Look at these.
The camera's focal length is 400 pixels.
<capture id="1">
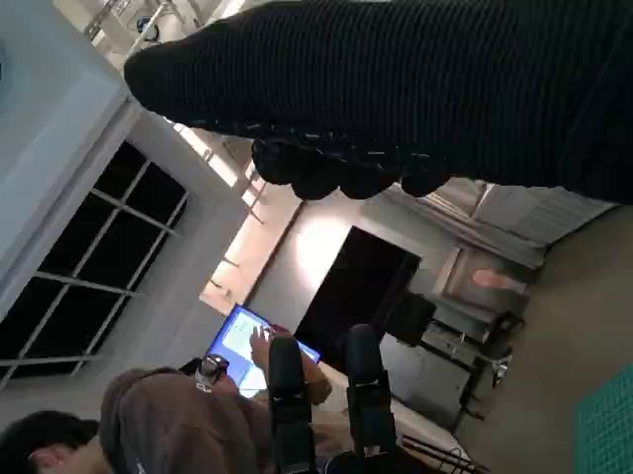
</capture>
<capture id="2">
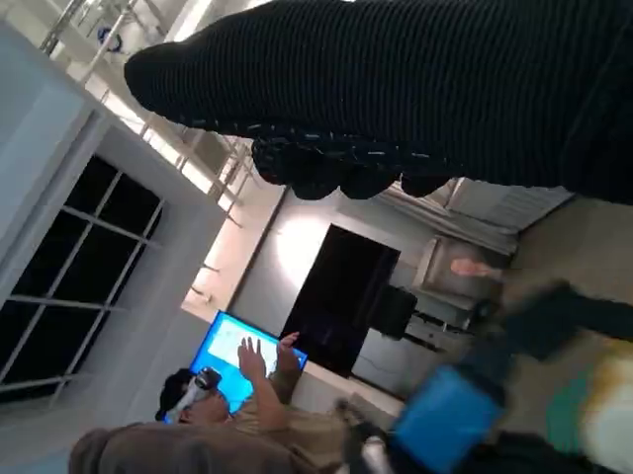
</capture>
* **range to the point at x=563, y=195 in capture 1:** 9.4 feet
